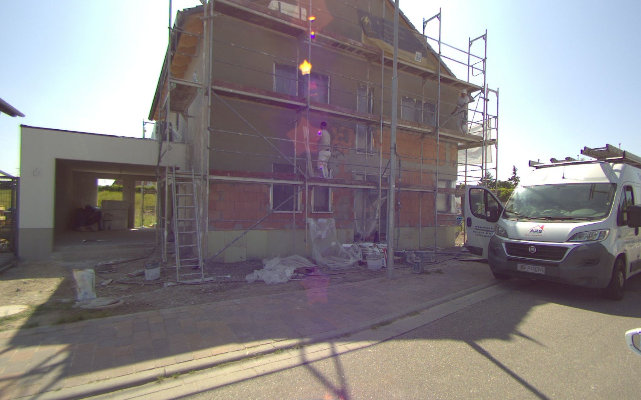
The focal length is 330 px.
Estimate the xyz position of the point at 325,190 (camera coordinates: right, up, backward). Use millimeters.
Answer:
(70, 383, -10535)

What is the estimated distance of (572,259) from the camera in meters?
5.40

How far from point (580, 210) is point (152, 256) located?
9640 mm

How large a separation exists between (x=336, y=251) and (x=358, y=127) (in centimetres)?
434

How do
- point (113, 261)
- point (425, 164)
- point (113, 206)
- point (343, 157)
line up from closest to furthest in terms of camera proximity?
point (113, 261), point (343, 157), point (425, 164), point (113, 206)

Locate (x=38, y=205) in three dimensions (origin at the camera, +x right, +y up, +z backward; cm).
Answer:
(-715, -8, -828)

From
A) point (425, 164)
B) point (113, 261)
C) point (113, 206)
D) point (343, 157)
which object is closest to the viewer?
point (113, 261)

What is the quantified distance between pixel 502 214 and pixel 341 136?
549cm

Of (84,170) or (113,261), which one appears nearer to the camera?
(113,261)

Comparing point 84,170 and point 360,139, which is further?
point 84,170

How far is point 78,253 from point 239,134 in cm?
524

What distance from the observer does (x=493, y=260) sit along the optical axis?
6.25 meters

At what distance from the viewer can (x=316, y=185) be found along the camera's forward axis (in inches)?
404

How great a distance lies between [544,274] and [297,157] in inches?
262

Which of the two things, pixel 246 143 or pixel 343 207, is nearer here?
pixel 246 143

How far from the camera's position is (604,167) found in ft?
20.8

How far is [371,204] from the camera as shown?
1149cm

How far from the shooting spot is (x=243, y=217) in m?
9.02

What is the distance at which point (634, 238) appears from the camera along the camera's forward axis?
20.7 ft

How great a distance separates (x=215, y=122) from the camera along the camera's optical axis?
8600 millimetres

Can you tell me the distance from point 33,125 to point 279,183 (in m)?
6.29

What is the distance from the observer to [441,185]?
1175 centimetres

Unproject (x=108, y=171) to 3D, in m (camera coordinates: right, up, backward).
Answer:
(-10.19, 1.40, -15.63)
